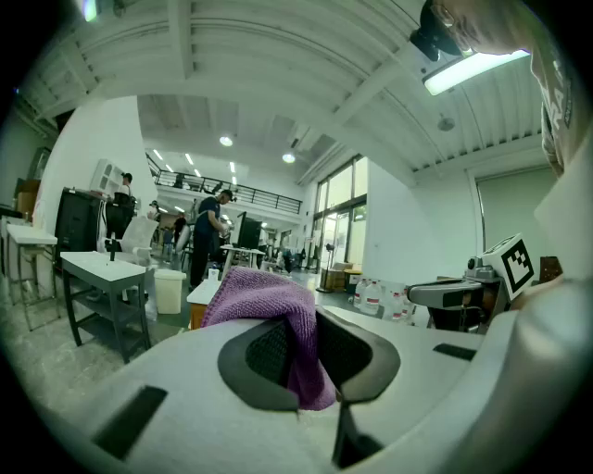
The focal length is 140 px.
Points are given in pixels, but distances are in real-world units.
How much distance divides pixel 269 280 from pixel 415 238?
2943 mm

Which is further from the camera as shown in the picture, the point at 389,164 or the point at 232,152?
the point at 232,152

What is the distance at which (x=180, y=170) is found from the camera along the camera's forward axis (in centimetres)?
475.9

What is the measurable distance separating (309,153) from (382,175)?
11.774ft

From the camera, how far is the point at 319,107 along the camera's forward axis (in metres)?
1.354

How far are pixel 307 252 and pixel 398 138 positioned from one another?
5133 millimetres

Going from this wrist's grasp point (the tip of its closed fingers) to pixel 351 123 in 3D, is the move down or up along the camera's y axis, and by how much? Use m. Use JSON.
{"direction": "up", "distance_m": 1.585}

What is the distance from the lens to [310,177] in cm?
654.0

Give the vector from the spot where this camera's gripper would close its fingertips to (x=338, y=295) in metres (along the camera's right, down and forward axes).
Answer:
(0.822, 1.252, 2.789)

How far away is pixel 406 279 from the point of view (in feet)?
7.120

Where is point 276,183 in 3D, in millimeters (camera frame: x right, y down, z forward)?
(-1194, -2605, 6583)

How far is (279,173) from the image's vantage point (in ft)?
21.486

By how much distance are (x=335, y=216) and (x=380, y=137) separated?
3550mm

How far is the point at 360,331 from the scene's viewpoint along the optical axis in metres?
0.061

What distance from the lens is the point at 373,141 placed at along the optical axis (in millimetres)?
1711

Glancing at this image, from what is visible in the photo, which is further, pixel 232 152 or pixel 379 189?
pixel 232 152

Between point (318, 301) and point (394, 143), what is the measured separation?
9.724ft

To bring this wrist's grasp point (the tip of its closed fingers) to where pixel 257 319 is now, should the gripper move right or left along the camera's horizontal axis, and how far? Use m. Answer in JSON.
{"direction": "left", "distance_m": 0.035}

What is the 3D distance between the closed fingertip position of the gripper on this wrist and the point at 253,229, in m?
2.113

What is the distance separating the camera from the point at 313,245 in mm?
5854

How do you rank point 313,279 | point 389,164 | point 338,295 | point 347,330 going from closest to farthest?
point 347,330, point 389,164, point 338,295, point 313,279

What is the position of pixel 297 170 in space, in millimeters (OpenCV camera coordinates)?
(-152, -3304, 6629)

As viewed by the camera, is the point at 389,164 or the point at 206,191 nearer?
the point at 389,164

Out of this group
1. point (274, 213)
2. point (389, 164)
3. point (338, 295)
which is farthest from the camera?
point (274, 213)

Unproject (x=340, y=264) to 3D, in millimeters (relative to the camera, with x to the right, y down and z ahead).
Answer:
(1068, 749, 3674)

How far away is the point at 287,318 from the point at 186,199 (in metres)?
7.259

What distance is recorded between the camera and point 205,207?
1.812 m
